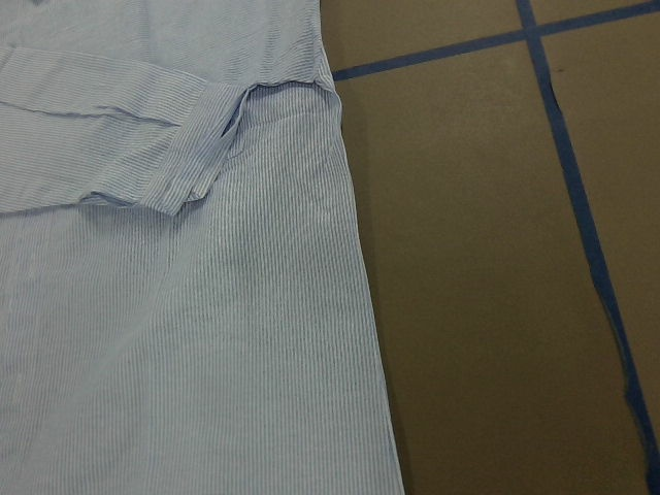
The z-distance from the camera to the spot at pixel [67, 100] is 42.2 cm.
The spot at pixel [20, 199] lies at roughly 39.5 cm from the camera.
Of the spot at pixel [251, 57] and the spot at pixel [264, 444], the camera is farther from the spot at pixel [251, 57].
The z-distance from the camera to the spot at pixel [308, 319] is 31.3 cm.
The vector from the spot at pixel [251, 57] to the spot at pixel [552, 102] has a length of 23.5 cm.
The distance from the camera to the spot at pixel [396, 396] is 28.8 cm.
